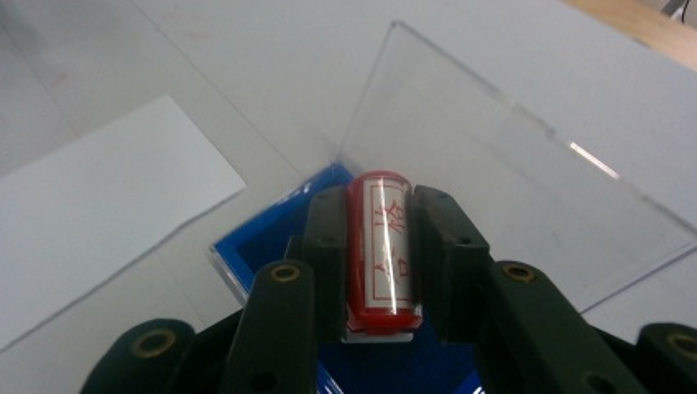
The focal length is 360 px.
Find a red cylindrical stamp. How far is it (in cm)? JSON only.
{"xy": [383, 302], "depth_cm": 8.3}
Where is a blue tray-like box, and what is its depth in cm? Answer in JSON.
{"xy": [421, 365], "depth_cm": 15.9}
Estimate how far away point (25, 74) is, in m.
0.258
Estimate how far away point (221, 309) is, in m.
0.181
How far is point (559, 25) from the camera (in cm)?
31.1
